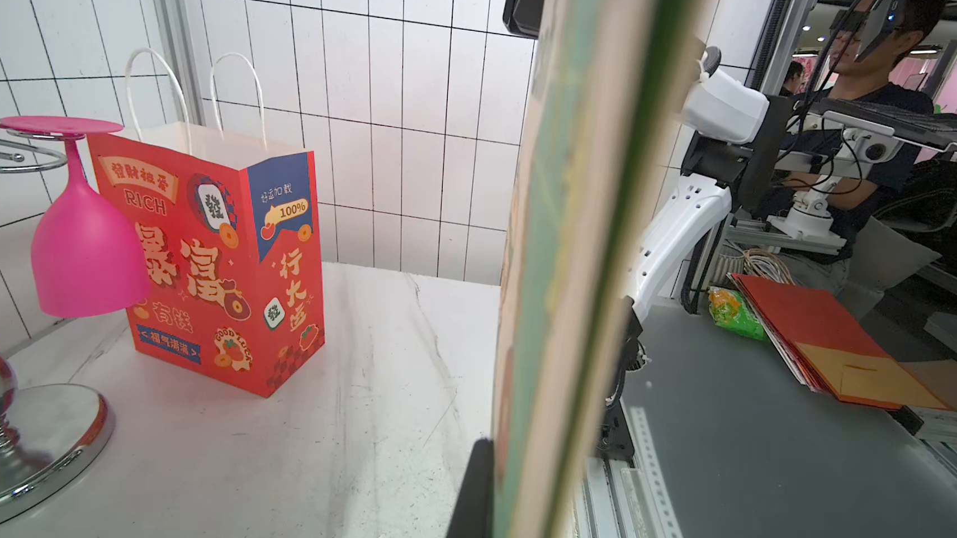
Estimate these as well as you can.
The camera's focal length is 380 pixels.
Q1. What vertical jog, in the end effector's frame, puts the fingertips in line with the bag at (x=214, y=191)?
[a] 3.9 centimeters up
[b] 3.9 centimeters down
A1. b

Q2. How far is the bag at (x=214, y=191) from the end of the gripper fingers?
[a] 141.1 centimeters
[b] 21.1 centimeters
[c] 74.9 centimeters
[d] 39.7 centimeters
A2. d

